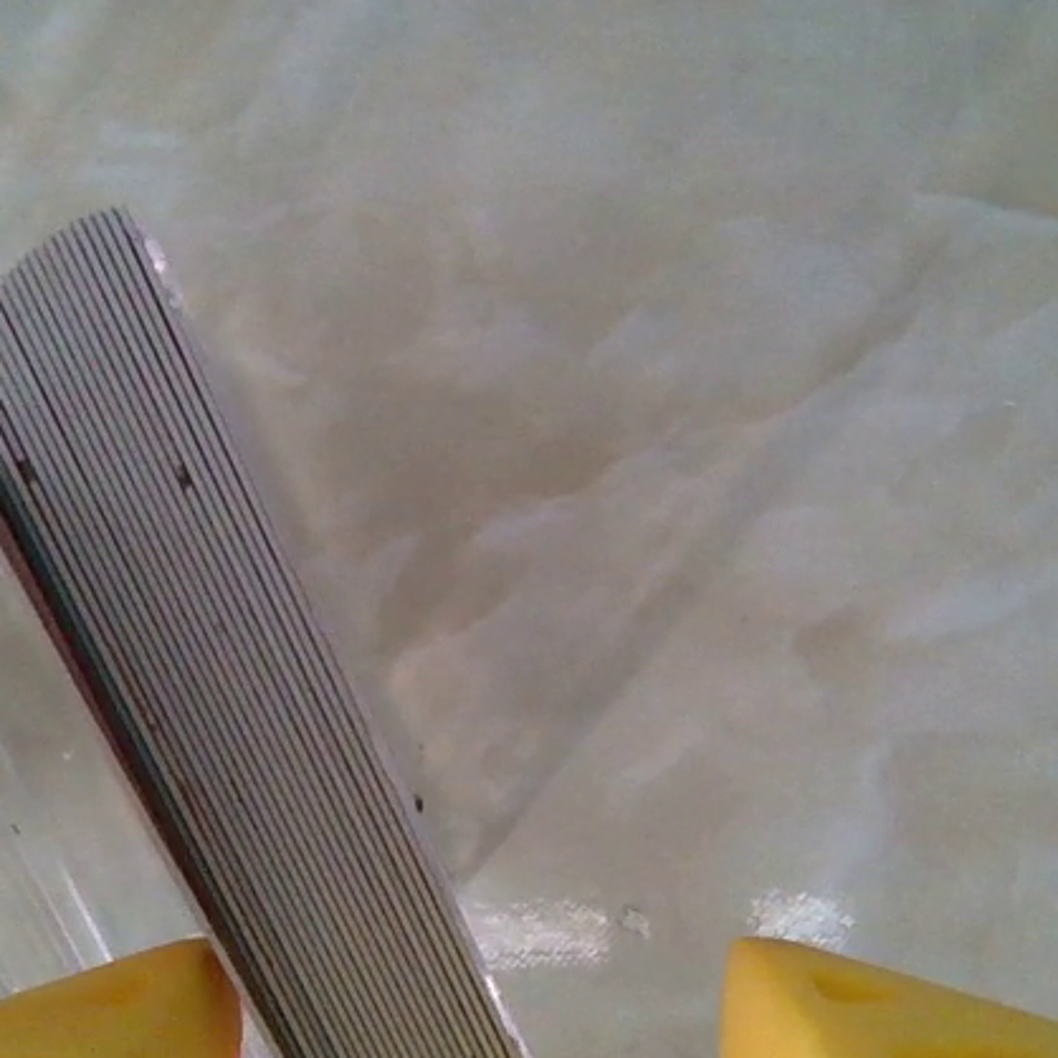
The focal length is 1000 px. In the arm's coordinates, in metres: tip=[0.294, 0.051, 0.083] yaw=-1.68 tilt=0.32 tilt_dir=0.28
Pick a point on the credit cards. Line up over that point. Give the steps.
Credit cards: at (234, 730)
Spot straight below the gripper: (483, 989)
Offset right in the image ≈ -0.021 m
Offset up in the image ≈ 0.026 m
Image right, in the arm's axes = (cos(yaw), sin(yaw)) = (cos(-1.68), sin(-1.68)) = (-0.109, -0.994)
Image up, in the arm's axes = (-sin(yaw), cos(yaw)) = (0.994, -0.109)
Move = offset right × image right + offset up × image up = -0.021 × (-0.109, -0.994) + 0.026 × (0.994, -0.109) = (0.028, 0.018) m
New position = tip + move = (0.294, 0.051) + (0.028, 0.018) = (0.322, 0.069) m
Length of the move = √(0.028² + 0.018²) = 0.033 m
Lined up already (within 0.02 m)? 0.033 ≥ 0.02, so no
